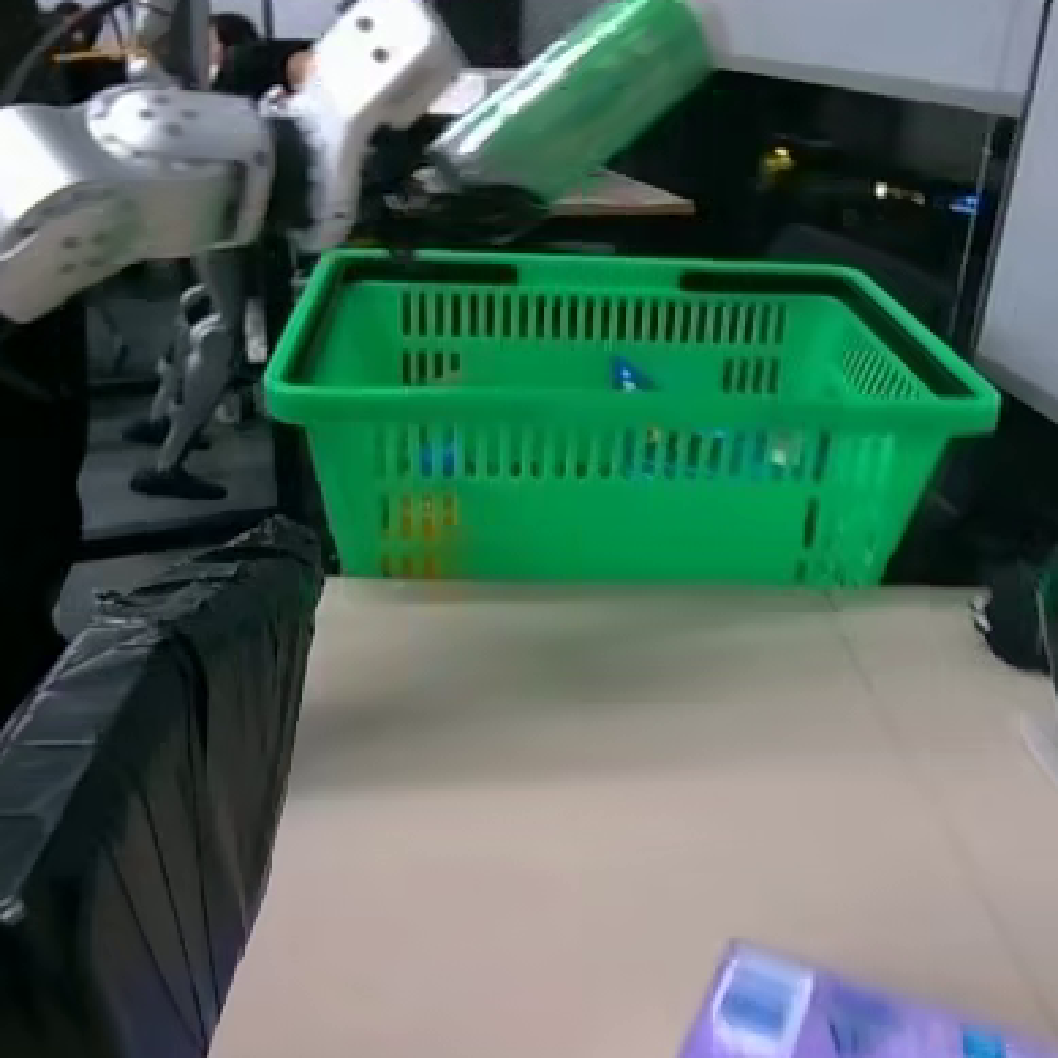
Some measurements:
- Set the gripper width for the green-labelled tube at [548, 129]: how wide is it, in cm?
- Approximately 4.9 cm.
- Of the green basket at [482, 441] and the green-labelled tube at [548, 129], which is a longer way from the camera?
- the green basket
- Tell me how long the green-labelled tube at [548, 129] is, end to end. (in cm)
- around 11.6 cm
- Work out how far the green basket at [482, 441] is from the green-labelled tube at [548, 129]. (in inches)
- I get 8.1 in.
